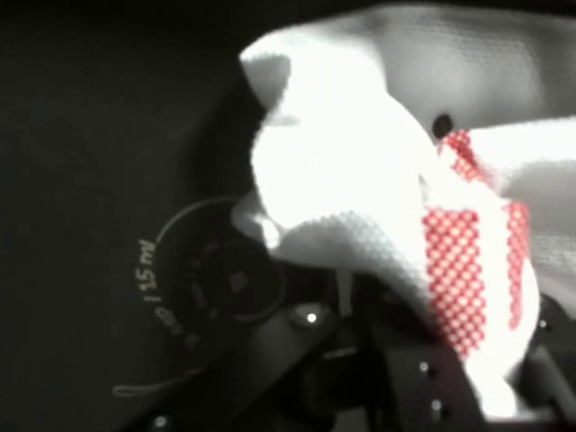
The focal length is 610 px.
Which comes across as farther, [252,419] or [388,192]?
[388,192]

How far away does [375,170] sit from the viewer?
0.413ft

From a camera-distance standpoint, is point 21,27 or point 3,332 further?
point 3,332

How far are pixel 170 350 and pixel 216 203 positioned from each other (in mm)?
55

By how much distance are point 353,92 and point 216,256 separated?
7.3 cm

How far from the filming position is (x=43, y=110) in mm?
171

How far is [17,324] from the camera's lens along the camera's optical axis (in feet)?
0.663

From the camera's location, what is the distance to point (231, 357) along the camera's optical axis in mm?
108

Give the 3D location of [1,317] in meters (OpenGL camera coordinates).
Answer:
(-0.092, -0.032, -0.201)

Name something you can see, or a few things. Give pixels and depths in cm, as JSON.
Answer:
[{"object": "dark pan", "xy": [9, 153], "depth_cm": 17.7}]

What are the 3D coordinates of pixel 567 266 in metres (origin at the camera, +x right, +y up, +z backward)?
(0.072, -0.013, -0.155)

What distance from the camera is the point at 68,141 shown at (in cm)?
17.4

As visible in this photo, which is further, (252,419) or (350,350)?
(350,350)

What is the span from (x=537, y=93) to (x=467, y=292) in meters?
0.070

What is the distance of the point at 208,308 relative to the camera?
0.639 ft

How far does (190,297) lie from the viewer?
0.193 meters

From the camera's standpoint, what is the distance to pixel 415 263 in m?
0.112

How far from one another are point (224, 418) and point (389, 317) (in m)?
0.044
